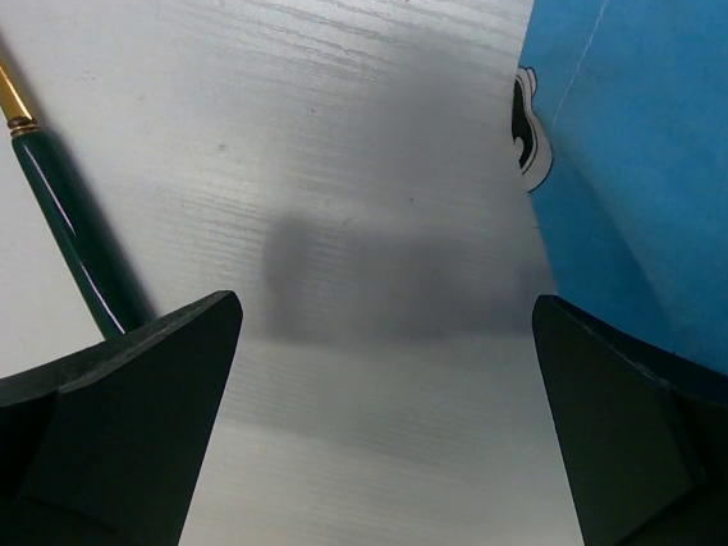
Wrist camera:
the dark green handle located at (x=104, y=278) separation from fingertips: 9 centimeters
